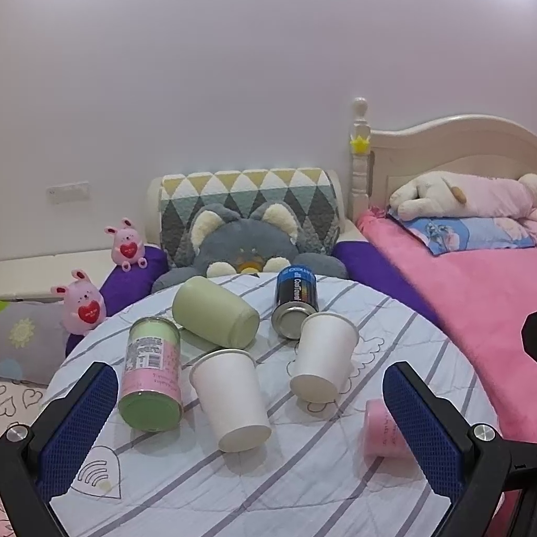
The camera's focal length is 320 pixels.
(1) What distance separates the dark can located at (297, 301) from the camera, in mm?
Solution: 410
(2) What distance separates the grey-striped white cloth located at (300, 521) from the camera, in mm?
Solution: 205
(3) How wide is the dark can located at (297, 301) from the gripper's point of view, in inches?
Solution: 2.2
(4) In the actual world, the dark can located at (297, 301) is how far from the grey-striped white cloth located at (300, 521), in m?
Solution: 0.265
